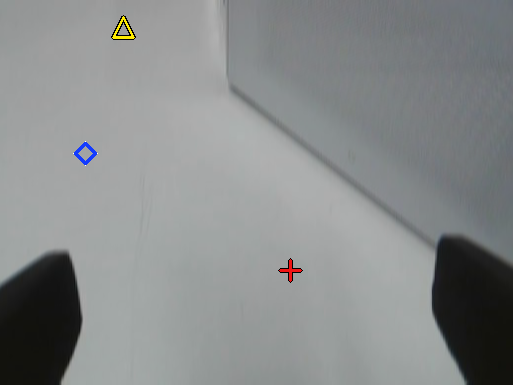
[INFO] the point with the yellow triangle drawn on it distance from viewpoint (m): 0.61
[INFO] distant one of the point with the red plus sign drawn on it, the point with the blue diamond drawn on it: point with the blue diamond drawn on it
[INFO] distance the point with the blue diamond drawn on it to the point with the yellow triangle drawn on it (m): 0.22
